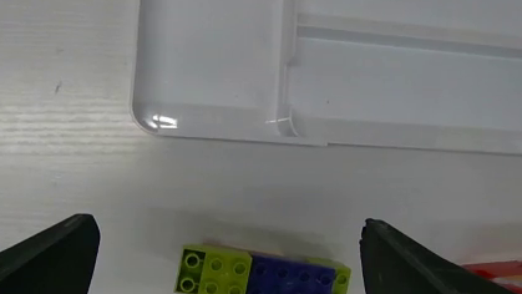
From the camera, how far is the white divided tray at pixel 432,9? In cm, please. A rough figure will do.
39 centimetres
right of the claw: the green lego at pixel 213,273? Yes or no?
No
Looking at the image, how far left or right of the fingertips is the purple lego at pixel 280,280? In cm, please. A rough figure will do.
Right: 3 centimetres
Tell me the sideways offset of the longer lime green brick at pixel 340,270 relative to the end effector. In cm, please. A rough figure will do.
Right: 8 centimetres
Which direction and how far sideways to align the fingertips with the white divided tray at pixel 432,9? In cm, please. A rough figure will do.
Right: 15 centimetres
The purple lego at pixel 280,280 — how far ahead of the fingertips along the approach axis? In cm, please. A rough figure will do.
8 centimetres
